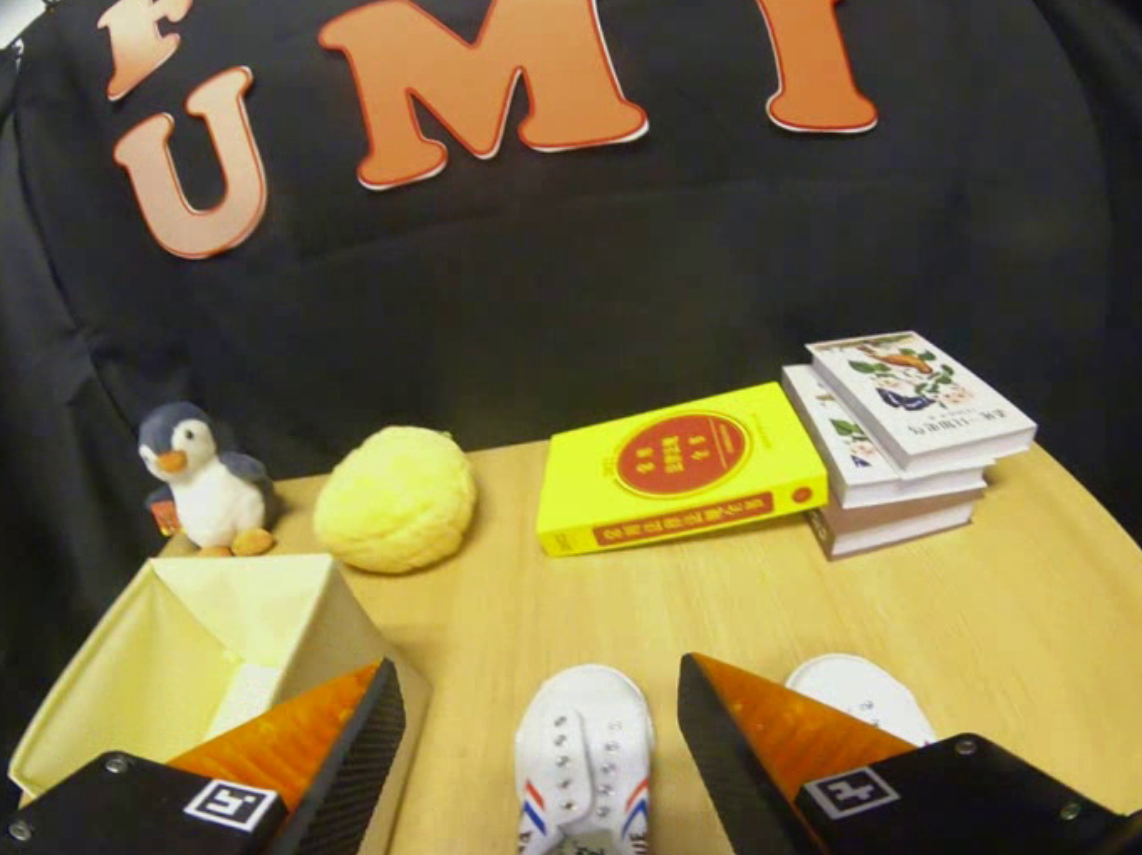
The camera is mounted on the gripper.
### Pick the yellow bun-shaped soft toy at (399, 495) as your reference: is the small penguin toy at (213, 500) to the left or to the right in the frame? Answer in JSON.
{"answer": "left"}

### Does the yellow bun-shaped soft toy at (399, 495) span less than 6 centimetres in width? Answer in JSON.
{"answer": false}

